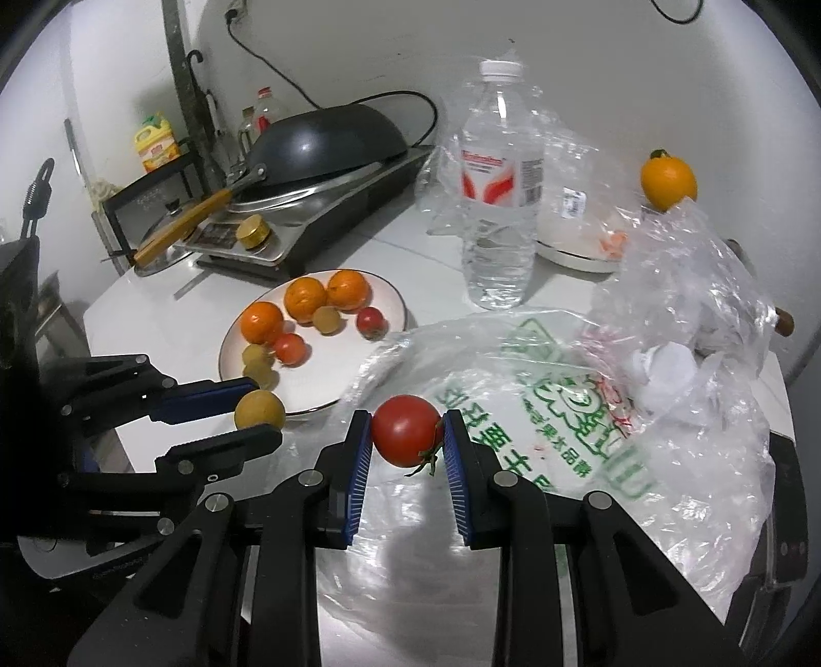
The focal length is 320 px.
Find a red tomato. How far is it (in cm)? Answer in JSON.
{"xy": [406, 430], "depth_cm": 10.9}
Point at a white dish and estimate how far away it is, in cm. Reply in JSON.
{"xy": [575, 247], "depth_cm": 29.8}
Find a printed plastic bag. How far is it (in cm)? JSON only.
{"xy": [554, 421], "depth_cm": 20.9}
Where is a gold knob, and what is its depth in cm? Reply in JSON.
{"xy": [253, 232], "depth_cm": 30.4}
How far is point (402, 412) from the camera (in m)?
0.11
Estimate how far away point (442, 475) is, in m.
0.19
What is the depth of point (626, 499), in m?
0.15
